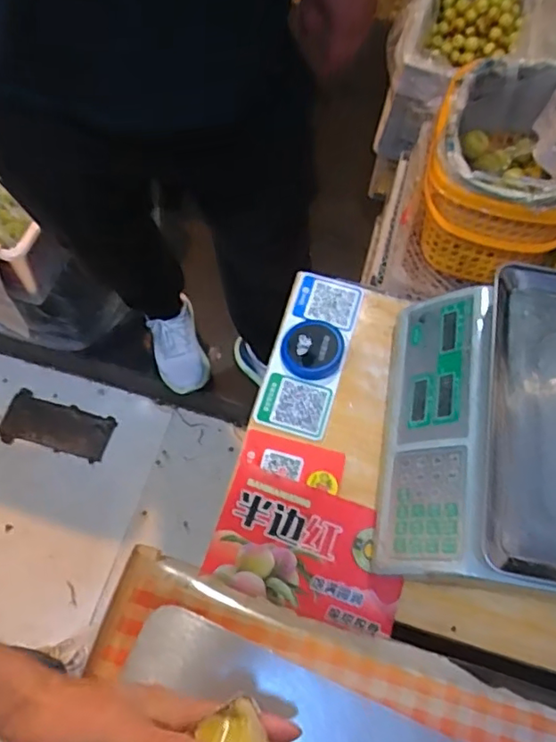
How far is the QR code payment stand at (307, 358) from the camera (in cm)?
73.6
